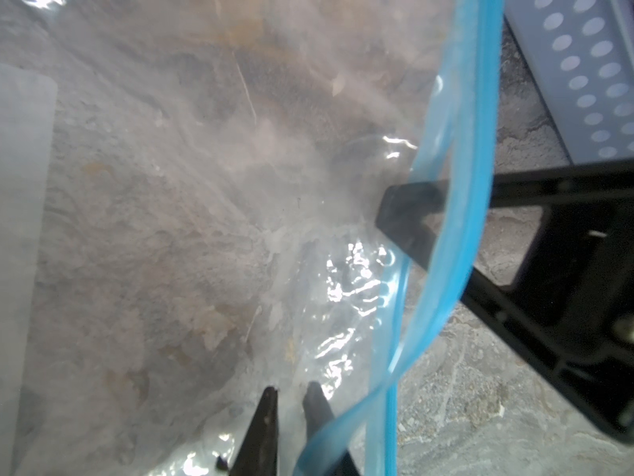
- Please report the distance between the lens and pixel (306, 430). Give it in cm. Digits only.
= 12.1
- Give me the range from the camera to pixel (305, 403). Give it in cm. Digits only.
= 12.2
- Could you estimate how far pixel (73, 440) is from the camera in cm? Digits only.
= 8.2
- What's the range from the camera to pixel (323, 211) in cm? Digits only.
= 13.1
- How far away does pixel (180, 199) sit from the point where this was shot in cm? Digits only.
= 10.1
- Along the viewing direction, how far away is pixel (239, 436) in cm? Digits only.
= 10.8
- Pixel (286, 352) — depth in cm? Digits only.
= 11.9
